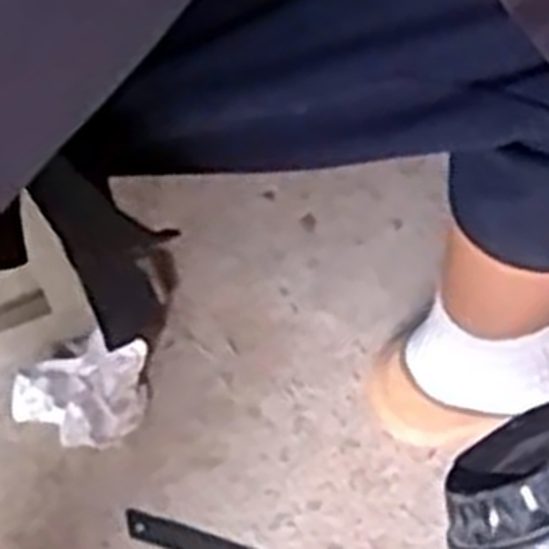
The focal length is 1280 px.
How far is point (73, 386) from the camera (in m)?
0.77
